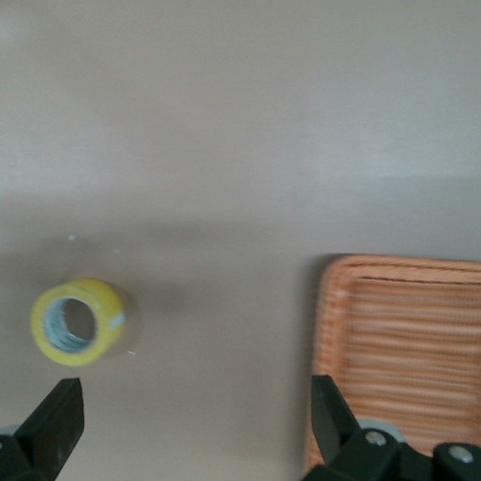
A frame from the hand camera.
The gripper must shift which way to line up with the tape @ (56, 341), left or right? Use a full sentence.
To center on the tape @ (56, 341), the arm must translate left.
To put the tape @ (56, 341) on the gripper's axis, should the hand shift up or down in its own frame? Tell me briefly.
The gripper should go down.
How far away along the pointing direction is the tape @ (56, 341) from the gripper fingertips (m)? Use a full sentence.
The along-axis distance from the fingertips to the tape @ (56, 341) works out to 0.334 meters.
